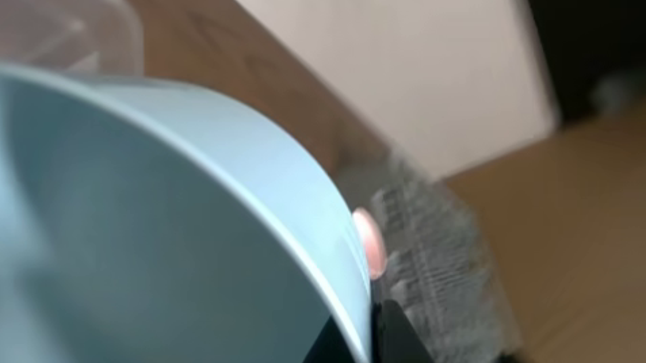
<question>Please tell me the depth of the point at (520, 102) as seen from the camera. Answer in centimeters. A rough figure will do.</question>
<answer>98</answer>
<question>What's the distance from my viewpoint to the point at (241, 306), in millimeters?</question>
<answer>138</answer>
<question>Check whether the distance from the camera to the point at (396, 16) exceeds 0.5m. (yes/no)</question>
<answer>yes</answer>
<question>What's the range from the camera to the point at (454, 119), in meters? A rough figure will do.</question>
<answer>1.00</answer>
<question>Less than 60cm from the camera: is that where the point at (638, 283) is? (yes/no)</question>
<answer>no</answer>
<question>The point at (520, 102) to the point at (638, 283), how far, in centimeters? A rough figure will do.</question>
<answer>49</answer>
